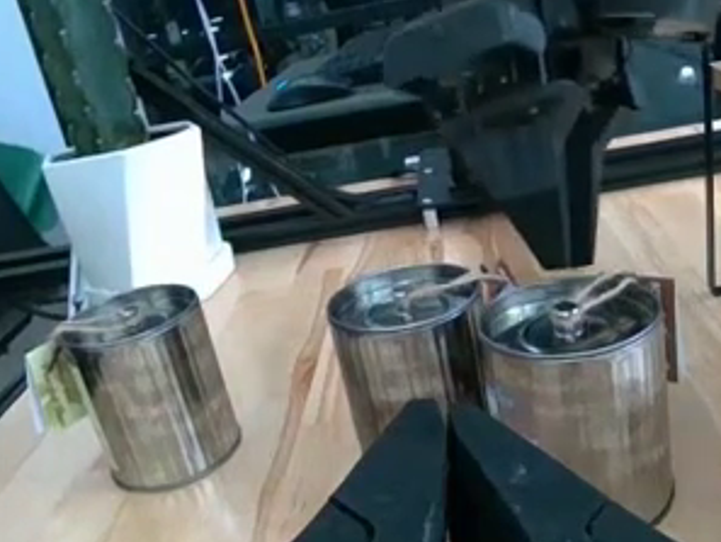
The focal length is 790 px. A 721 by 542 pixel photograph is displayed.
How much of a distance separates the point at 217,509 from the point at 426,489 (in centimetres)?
34.9

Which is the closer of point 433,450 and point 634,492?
point 433,450

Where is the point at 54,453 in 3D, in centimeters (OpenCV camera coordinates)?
(-19.0, 11.3, 49.1)

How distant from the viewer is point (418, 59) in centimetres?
31.2

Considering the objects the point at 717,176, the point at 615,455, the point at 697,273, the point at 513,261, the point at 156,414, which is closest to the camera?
the point at 615,455

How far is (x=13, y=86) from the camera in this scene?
2.882 metres

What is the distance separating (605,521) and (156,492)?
0.394 m

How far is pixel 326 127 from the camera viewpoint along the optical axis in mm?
1046

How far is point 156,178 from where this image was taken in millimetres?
611

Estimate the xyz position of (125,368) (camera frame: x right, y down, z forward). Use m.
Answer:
(-0.119, 0.049, 0.401)

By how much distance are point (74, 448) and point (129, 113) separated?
10.63 inches

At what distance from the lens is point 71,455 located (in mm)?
483

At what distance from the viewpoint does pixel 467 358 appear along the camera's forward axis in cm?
32.8

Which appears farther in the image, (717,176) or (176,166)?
(717,176)

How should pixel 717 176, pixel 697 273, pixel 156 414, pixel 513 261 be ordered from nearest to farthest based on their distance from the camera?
1. pixel 156 414
2. pixel 697 273
3. pixel 513 261
4. pixel 717 176

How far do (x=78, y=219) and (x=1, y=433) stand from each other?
0.177 meters

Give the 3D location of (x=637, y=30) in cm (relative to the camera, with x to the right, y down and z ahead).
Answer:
(11.4, -9.9, 32.7)

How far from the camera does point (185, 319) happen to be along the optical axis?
41.4 cm

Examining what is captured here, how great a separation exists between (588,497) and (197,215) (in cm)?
59.9

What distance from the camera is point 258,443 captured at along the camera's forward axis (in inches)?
17.82

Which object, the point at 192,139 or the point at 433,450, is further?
the point at 192,139

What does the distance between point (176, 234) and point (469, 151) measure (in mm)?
358

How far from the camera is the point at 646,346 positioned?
0.297m
